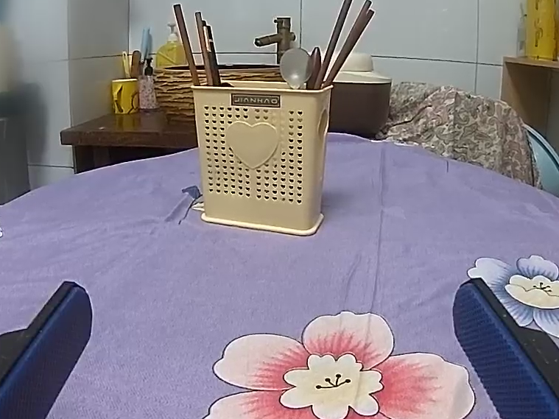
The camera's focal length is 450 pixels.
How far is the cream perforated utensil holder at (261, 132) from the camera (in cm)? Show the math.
True size ≈ 13.5 cm
Edge pixels: (199, 151), (324, 161)
Size in pixels = √((324 - 199)² + (161 - 151)²) = 125 px
Depth = focal length × true size / size in pixels = 450 × 13.5 / 125 = 48.6 cm
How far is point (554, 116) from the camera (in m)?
1.315
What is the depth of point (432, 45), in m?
1.387
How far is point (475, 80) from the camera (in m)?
1.394
